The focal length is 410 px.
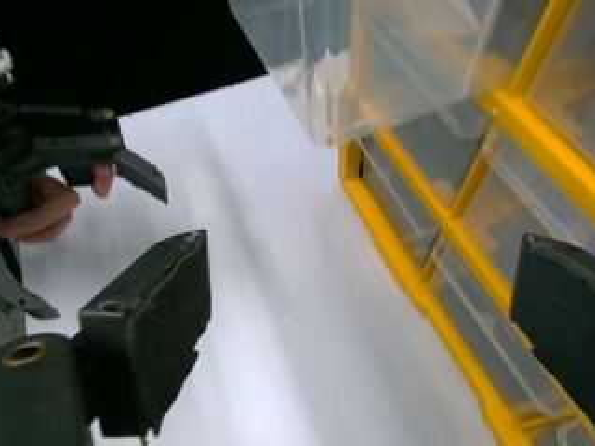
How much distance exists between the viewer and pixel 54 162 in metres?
0.258

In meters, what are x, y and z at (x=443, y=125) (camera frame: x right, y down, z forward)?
(0.083, -0.055, 0.225)

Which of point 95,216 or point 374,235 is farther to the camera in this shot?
point 95,216

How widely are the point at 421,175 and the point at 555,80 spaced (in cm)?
12.2

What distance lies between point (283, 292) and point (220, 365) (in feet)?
0.257

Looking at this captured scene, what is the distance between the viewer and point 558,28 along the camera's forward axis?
0.138m

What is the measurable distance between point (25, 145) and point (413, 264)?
0.286 metres

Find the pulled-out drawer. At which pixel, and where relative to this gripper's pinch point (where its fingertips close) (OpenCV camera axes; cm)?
(356,64), offset (0.3, -5.7, 1.6)

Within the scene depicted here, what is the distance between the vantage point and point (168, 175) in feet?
1.416

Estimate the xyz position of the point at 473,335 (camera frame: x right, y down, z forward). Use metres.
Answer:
(0.127, 0.081, 0.284)

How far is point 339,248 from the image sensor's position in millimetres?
379

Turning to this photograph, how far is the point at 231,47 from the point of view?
1077mm

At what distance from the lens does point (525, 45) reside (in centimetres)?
15.0

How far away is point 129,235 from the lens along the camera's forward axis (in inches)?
15.65

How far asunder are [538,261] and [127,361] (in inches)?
3.22

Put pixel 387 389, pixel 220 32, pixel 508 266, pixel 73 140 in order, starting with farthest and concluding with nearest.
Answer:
1. pixel 220 32
2. pixel 387 389
3. pixel 73 140
4. pixel 508 266

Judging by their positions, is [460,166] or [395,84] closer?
[395,84]

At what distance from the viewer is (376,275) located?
0.361 meters
